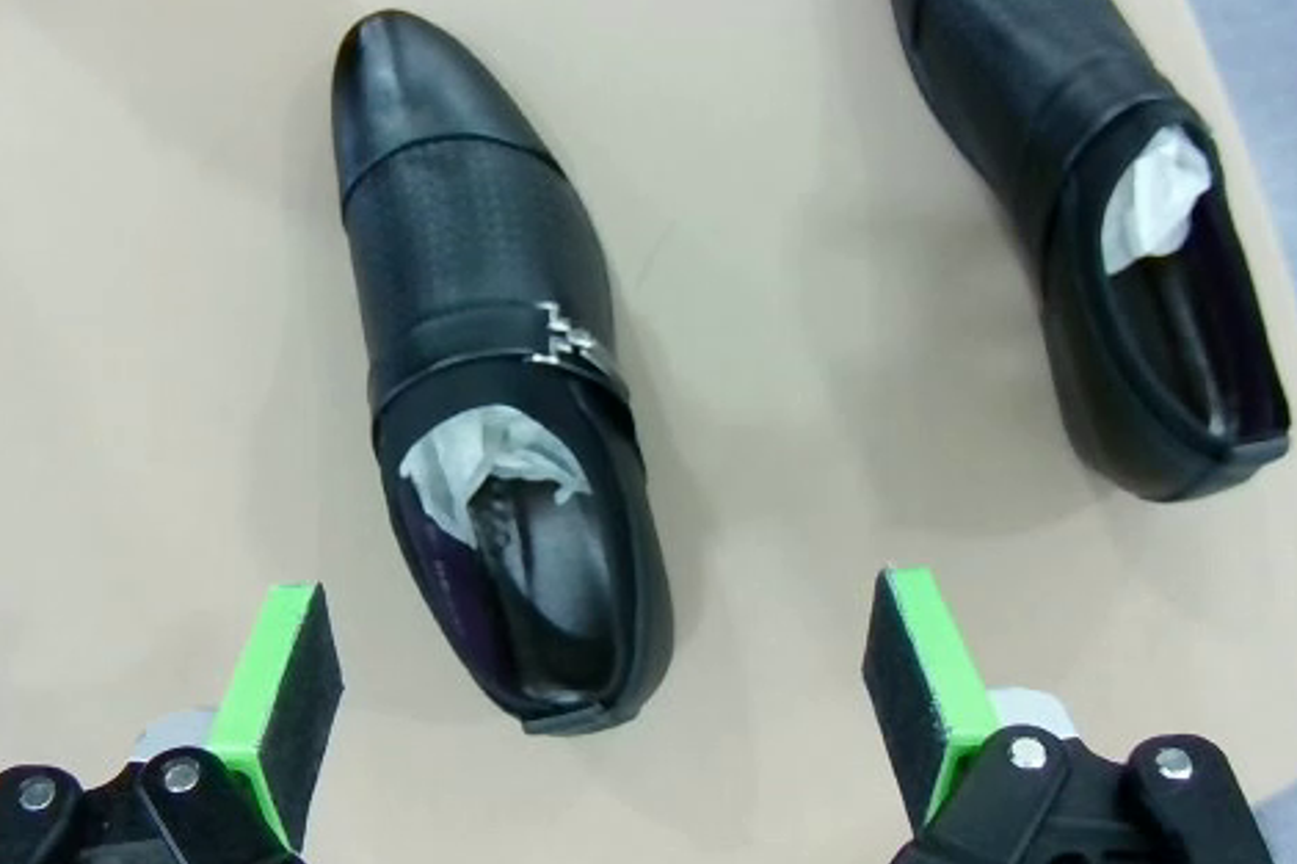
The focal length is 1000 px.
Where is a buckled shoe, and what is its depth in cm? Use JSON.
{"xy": [492, 379], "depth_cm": 29.5}
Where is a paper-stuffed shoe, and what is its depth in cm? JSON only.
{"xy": [1085, 241], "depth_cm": 28.1}
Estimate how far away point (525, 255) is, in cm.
32.9
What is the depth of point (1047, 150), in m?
0.296
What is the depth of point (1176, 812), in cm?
7.5
